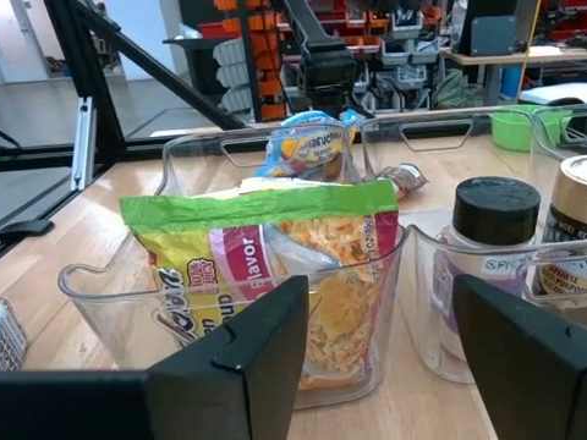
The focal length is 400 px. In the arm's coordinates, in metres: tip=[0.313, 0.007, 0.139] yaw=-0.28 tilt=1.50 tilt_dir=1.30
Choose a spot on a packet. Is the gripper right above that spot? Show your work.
Packet: pixel (226, 245)
Going straight down, the gripper lands: below the image
Error right in the image ≈ -0.059 m
Error up in the image ≈ 0.052 m
Image right, in the arm's axes = (cos(yaw), sin(yaw)) = (cos(-0.28), sin(-0.28)) = (0.961, -0.276)
Image up, in the arm's axes = (-sin(yaw), cos(yaw)) = (0.276, 0.961)
Move = error right * image right + error up * image up = -0.059 * (0.961, -0.276) + 0.052 * (0.276, 0.961) = (-0.042, 0.066) m
New position = tip + move = (0.313, 0.007) + (-0.042, 0.066) = (0.271, 0.073) m
Length of the move = sqrt((-0.042)^2 + 0.066^2) = 0.078 m
Lined up (within 0.02 m)? 0.078 >= 0.02, so no
